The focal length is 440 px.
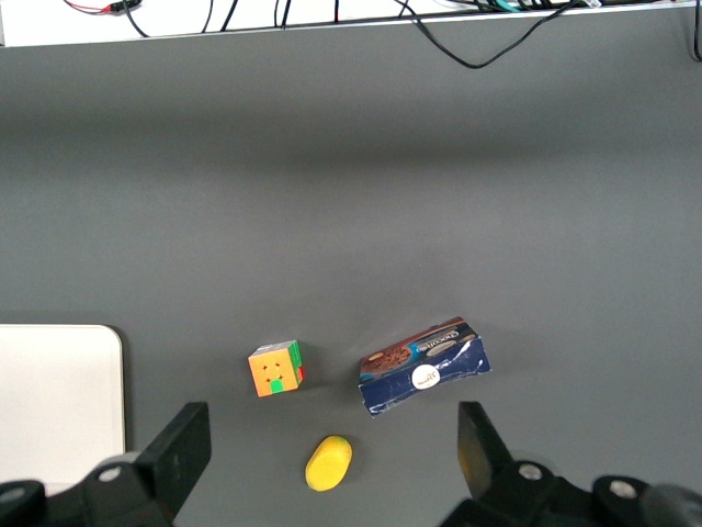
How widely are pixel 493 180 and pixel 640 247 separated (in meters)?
0.224

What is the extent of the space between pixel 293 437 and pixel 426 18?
2.026ft

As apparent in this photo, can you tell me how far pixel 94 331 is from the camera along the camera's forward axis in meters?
0.627

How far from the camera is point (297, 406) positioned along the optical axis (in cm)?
62.7

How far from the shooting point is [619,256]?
1.999ft

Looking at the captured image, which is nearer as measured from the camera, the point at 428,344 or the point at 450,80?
the point at 428,344

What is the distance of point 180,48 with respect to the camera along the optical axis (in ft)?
1.996

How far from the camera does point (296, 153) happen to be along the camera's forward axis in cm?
61.2

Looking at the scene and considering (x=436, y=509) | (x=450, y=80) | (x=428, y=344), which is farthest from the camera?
(x=436, y=509)

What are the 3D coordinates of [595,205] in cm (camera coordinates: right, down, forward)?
(32.9, -7.6, 60.7)

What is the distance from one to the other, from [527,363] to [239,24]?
622 mm

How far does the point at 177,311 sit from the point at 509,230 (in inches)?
19.13

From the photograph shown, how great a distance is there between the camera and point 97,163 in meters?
0.620

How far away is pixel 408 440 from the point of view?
2.054ft

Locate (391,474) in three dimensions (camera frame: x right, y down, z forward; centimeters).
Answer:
(4.8, 31.0, 63.1)

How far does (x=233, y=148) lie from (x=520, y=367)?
1.673ft

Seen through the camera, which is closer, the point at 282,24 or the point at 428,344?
the point at 428,344

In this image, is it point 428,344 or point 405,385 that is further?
point 428,344

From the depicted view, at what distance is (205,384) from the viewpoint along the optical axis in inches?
24.83

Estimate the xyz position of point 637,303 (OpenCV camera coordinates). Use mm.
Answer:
(391, 61, 613)

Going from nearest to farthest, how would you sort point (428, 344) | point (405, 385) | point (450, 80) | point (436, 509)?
point (405, 385), point (428, 344), point (450, 80), point (436, 509)

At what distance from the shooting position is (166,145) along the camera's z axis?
2.022 feet

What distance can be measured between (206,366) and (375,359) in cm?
24.6
